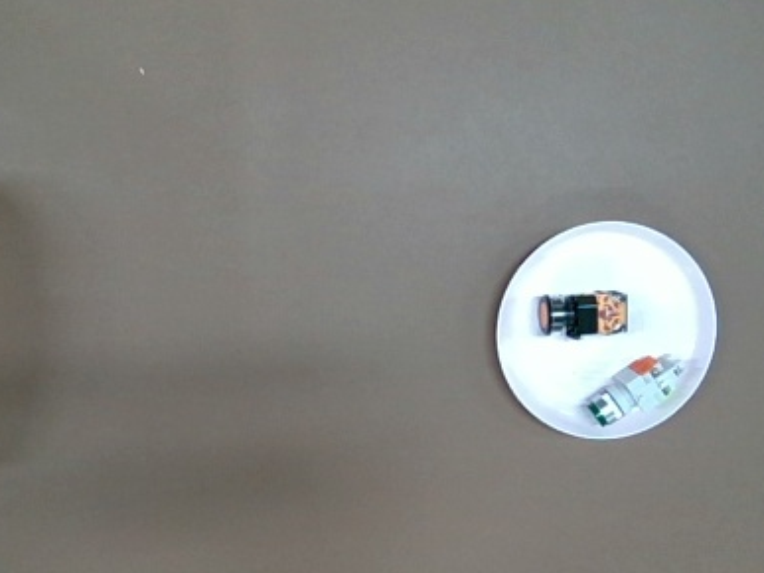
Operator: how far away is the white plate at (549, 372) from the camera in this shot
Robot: about 65.9 cm
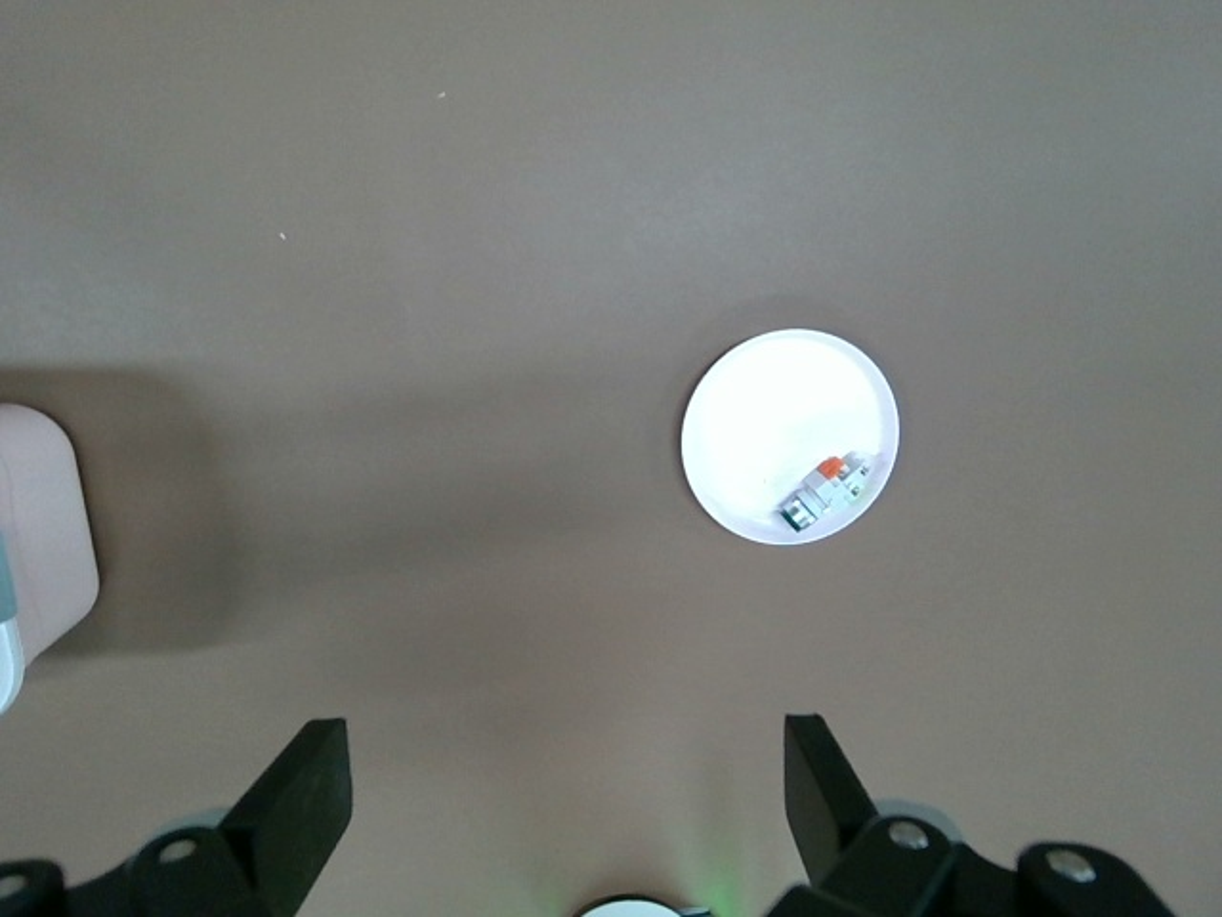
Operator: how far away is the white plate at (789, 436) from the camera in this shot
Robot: about 63.3 cm
